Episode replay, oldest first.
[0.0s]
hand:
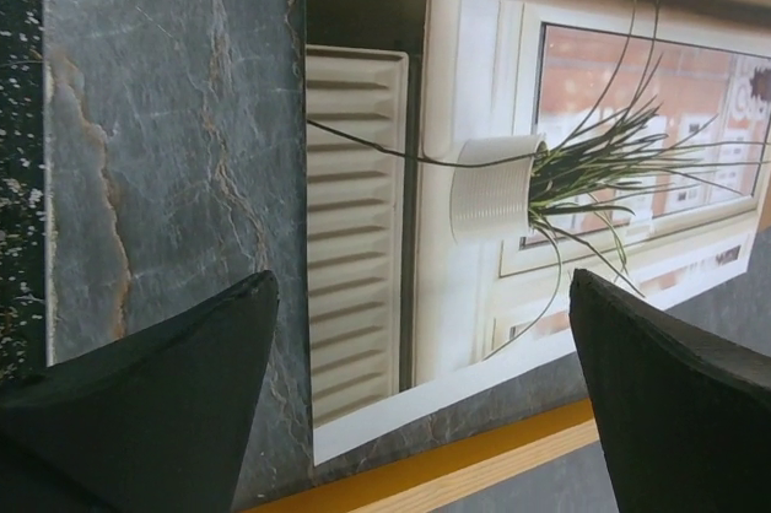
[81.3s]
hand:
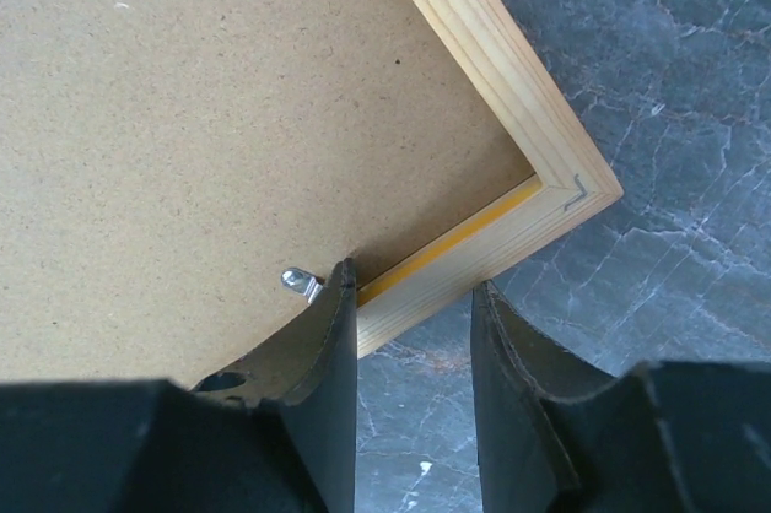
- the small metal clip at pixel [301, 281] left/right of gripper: left
